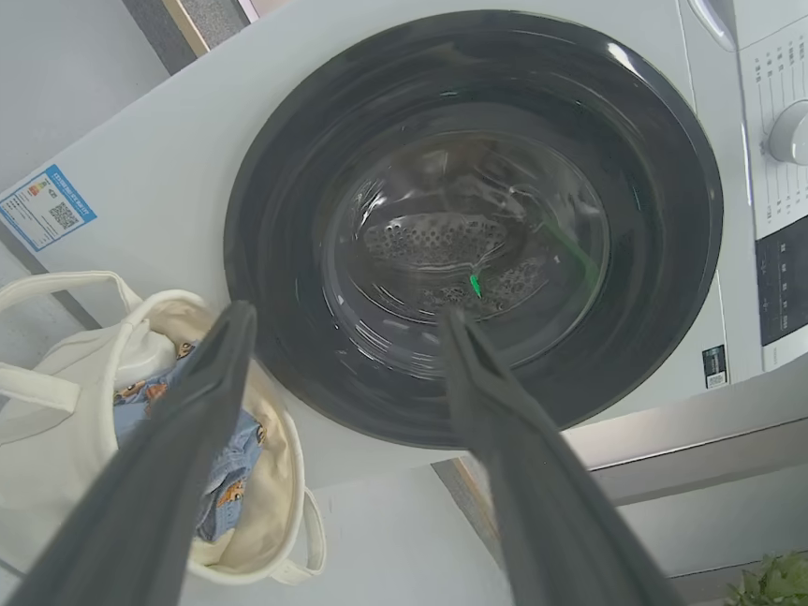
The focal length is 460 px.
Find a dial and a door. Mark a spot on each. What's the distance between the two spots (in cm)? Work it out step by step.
Dial: at (800, 131), depth ~ 39.0 cm
Door: at (660, 222), depth ~ 44.4 cm
Offset in the image plane ~ 12.3 cm
Depth offset = 44.4 - 39.0 = 5.4 cm
Total distance = sqrt(offset in the image plane**2 + depth offset**2) = sqrt(12.3**2 + 5.4**2) = 13.4 cm
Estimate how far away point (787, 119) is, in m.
0.394
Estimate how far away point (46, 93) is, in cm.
72.3
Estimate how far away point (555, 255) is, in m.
0.526
